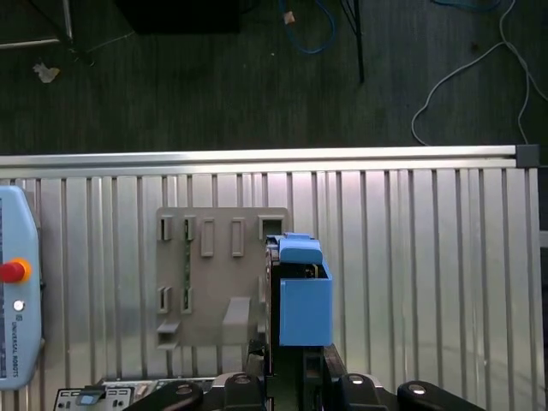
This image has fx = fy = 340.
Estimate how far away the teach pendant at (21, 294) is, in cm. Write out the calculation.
Physical size ≈ 28.6 cm
Opposite edges: (21, 189), (21, 388)
Size in the image = 388 − 189 = 199 px
Distance from the camera = focal length × physical size / size in the image = 340 × 28.6 / 199 = 48.9 cm
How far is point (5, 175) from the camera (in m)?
0.52
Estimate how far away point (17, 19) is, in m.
1.34
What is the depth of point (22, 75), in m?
1.34
